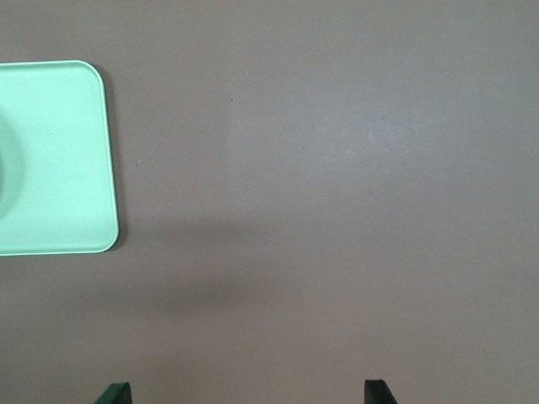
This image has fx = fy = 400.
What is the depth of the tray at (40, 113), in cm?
56.2
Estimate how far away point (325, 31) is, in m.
0.525
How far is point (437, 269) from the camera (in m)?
0.578
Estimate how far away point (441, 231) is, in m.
0.568
